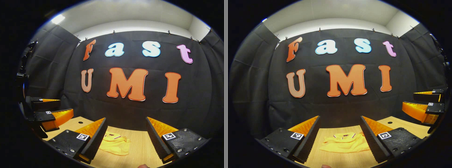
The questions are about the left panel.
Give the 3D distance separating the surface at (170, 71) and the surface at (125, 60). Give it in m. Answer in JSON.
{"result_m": 0.474}
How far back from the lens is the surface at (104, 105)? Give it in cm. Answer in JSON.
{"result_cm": 76.3}
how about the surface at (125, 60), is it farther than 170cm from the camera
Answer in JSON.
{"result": false}
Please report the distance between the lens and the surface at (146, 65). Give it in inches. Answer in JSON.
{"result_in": 25.3}
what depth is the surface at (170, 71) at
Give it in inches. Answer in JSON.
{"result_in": 20.8}
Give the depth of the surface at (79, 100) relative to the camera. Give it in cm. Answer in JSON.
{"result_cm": 90.9}
